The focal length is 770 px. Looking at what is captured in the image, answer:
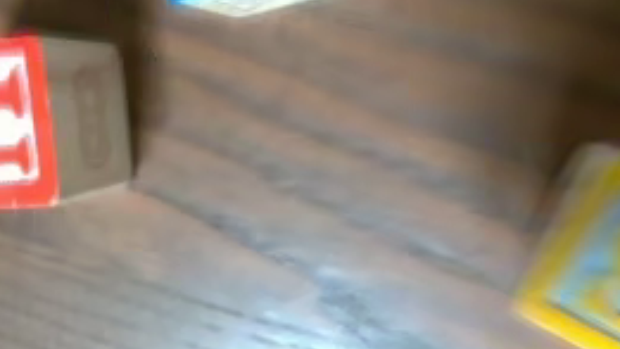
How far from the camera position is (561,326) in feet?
0.398

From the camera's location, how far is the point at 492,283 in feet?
0.502

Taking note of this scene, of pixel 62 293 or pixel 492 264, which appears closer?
pixel 492 264

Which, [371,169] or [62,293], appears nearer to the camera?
[371,169]

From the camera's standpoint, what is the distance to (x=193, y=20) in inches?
6.41

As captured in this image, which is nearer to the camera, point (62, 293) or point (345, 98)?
point (345, 98)

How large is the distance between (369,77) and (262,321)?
5.7 cm

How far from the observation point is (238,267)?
0.166m

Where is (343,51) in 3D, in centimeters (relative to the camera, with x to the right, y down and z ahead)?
(0.7, -2.4, 15.6)

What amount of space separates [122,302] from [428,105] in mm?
81

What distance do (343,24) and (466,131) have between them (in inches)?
1.26

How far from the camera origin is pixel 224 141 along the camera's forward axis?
0.538 ft

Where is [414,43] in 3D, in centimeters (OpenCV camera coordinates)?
(2.0, -2.5, 15.2)

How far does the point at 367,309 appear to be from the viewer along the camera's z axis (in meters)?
0.160

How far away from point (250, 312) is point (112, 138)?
4.7 cm

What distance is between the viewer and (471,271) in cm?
15.4

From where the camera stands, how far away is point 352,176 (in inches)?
6.22

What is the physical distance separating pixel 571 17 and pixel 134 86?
0.089 m

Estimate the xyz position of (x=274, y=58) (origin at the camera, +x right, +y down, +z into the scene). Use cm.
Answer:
(-0.7, -2.3, 15.9)

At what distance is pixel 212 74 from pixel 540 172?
0.226 feet

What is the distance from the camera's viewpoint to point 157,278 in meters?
0.171
